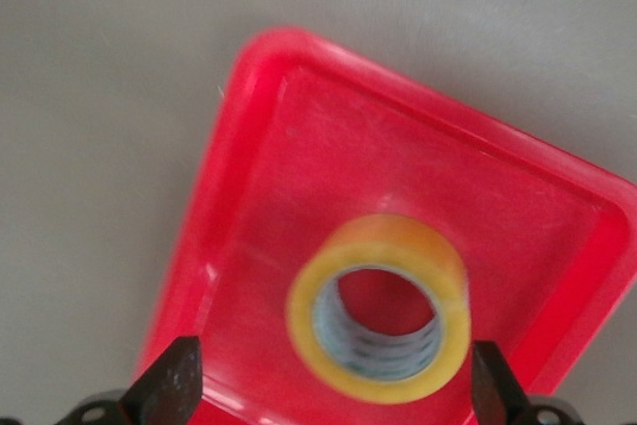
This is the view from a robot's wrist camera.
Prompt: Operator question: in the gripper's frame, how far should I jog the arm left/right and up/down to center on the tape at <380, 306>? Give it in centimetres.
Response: Right 2 cm, down 5 cm.

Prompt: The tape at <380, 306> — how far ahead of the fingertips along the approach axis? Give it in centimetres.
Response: 16 cm.

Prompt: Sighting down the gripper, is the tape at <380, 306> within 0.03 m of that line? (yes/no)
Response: No.

